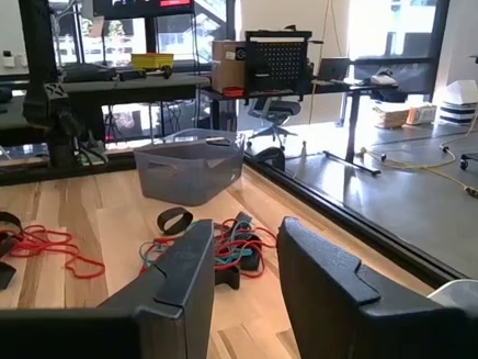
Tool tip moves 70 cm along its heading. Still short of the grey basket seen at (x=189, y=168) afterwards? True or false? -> false
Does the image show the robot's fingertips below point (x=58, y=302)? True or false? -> false
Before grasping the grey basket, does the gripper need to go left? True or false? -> true
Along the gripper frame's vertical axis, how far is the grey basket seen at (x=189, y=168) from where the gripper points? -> down: 12.9 cm
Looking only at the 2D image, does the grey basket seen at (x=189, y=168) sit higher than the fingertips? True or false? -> true
